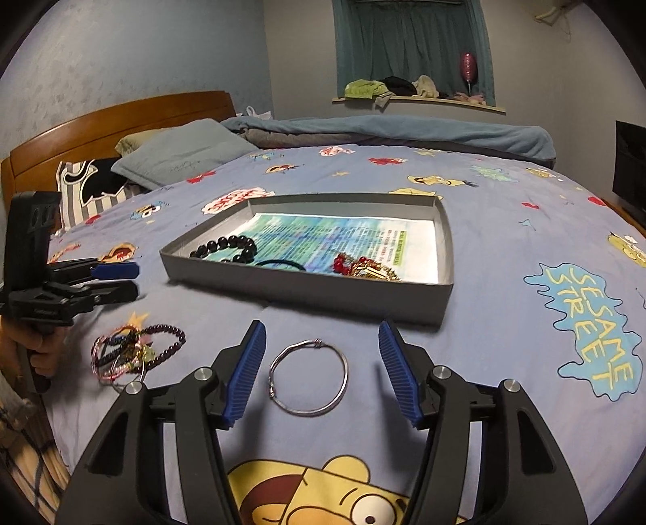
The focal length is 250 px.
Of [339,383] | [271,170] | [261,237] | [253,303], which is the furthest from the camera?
[271,170]

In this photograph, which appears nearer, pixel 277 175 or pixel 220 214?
pixel 220 214

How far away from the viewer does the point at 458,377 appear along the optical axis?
0.069 m

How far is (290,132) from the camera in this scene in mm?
1172

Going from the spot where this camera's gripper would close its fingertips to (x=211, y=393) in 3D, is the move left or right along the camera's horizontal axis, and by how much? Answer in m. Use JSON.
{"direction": "left", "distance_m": 0.037}

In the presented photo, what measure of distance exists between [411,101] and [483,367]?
2339mm

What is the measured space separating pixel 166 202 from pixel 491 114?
241.9 centimetres

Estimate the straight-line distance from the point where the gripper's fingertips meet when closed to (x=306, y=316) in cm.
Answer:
5.1

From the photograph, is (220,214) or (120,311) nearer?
(120,311)

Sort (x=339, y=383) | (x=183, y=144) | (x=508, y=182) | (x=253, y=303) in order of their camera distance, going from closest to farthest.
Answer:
(x=339, y=383), (x=253, y=303), (x=508, y=182), (x=183, y=144)

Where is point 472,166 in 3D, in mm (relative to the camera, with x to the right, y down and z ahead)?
(456, -294, 599)

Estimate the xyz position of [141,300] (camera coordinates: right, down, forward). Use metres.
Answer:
(-0.204, 0.040, 0.227)

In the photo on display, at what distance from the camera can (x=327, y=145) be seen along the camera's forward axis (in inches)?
44.54

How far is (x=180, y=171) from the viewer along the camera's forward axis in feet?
2.633

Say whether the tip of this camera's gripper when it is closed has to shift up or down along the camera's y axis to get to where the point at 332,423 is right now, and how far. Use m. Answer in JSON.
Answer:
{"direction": "down", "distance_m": 0.046}

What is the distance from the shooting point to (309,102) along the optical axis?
6.787 ft

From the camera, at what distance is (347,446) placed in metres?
0.099

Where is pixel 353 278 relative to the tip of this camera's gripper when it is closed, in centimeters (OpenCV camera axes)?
(2.0, -2.8, 2.6)

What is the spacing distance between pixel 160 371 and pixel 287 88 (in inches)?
105.05

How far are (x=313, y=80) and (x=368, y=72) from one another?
0.670 meters

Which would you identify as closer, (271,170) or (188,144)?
(271,170)

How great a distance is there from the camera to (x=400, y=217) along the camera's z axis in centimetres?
30.8

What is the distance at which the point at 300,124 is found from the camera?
1.169m

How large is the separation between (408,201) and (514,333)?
0.697 ft

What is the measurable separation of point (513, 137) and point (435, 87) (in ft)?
5.013

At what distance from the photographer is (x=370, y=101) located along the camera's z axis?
187.6 cm

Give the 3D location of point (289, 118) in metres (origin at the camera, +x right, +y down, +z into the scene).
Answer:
(-0.316, -1.511, 2.227)
